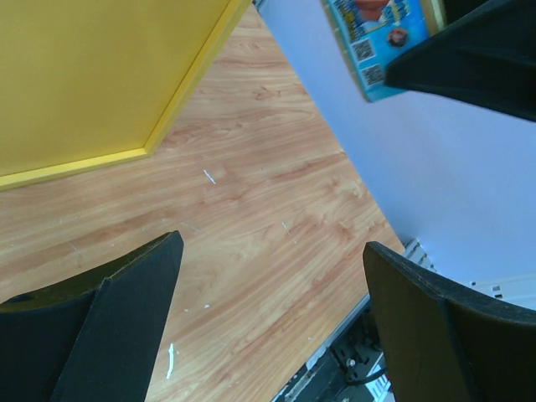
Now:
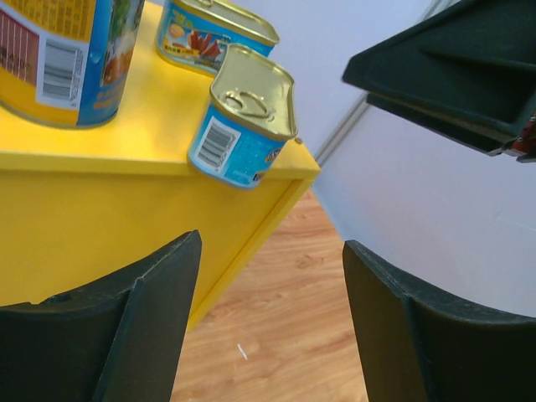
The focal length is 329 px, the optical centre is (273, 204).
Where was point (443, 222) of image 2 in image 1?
hidden
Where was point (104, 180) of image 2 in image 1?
out of view
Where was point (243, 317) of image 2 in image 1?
[205, 144]
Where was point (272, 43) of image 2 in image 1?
out of view
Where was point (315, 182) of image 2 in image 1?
[262, 10]
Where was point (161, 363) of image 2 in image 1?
on the gripper
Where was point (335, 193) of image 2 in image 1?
[287, 23]
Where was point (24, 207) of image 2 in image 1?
out of view
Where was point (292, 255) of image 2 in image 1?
[248, 85]
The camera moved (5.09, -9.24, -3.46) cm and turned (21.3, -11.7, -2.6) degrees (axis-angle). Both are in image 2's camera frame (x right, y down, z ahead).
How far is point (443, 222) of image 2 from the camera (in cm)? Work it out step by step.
Same point in image 1: hidden, so can't triangulate
Depth by eye: about 70.5 cm
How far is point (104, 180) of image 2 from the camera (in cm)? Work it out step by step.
Same point in image 1: out of view, so can't triangulate
Depth by eye: about 18.9 cm
